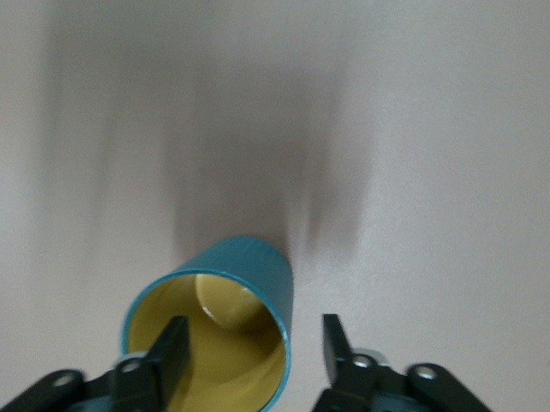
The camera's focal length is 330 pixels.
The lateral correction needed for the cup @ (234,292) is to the left.
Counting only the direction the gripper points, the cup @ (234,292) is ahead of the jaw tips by 7.3 centimetres.
